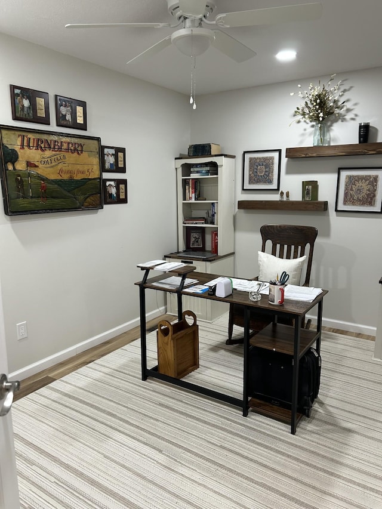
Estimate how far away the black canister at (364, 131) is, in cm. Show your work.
Endpoints: (364, 122), (363, 143)
True size ≈ 19.8 cm
Apparent size = sqrt((364 - 363)^2 + (143 - 122)^2) = 21 px
Focal length ≈ 380 px
Depth = focal length * true size / apparent size = 380 * 19.8 / 21 = 358.3 cm
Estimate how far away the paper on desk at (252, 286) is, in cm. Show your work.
Endpoints: (232, 283), (268, 288)
True size ≈ 26.7 cm
Apparent size = sqrt((268 - 232)^2 + (288 - 283)^2) = 36 px
Depth = focal length * true size / apparent size = 380 * 26.7 / 36 = 281.8 cm
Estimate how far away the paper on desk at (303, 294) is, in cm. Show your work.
Endpoints: (284, 289), (320, 293)
True size ≈ 24.9 cm
Apparent size = sqrt((320 - 284)^2 + (293 - 289)^2) = 36 px
Depth = focal length * true size / apparent size = 380 * 24.9 / 36 = 262.8 cm
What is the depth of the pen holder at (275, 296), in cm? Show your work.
Endpoints: (276, 284), (276, 305)
True size ≈ 12.7 cm
Apparent size = 305 - 284 = 21 px
Depth = focal length * true size / apparent size = 380 * 12.7 / 21 = 229.8 cm
